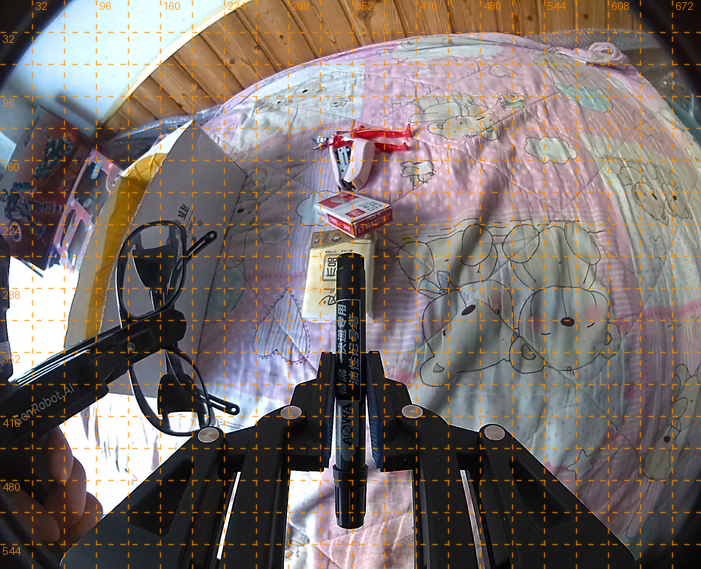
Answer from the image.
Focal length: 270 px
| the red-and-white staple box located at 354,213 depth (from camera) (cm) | 20.9 |
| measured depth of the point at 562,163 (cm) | 19.1 |
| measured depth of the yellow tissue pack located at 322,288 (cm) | 21.1 |
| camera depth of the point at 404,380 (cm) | 18.9 |
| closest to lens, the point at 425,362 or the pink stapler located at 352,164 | point at 425,362 |
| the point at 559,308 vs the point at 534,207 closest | point at 559,308 |
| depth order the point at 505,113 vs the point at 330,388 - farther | point at 505,113 |
